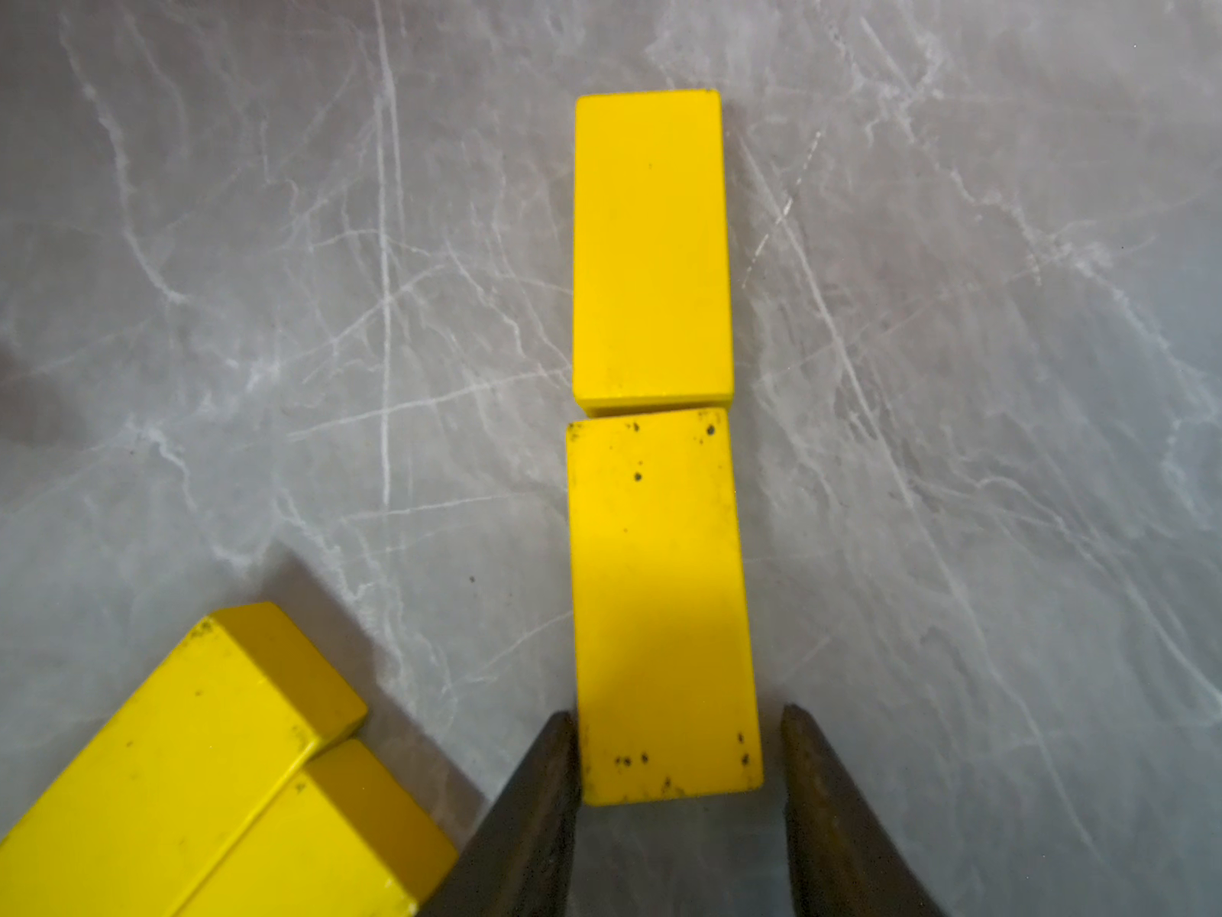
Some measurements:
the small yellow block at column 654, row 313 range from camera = 9.9 cm
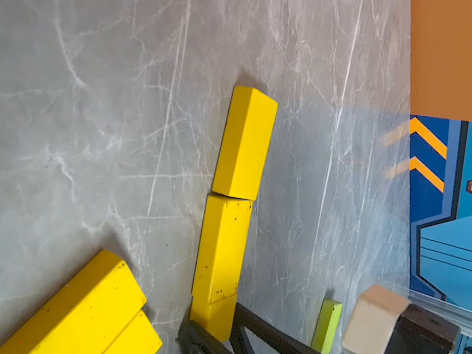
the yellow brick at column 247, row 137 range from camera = 22.3 cm
